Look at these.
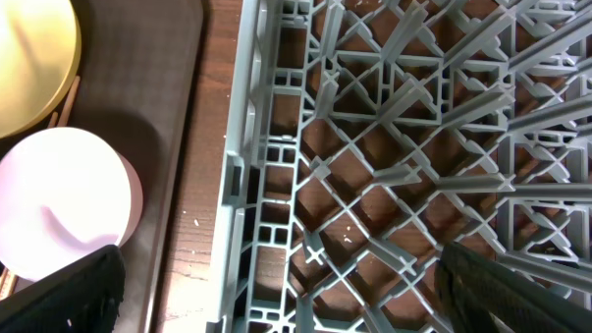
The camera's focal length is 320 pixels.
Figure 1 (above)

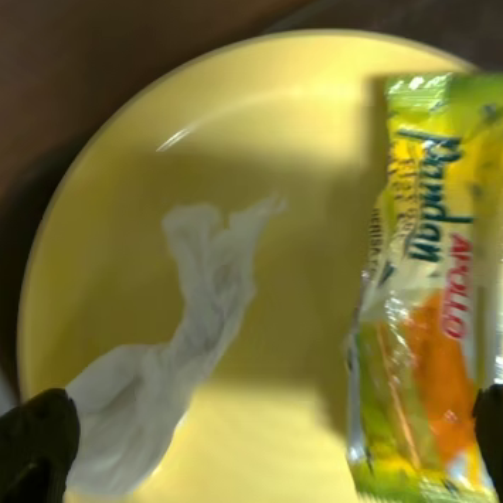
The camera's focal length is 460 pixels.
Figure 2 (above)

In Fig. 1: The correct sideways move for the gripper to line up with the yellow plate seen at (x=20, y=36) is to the left.
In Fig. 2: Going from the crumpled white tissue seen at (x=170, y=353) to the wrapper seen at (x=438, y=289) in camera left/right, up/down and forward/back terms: 8.1 cm right, 2.0 cm up and 0.6 cm back.
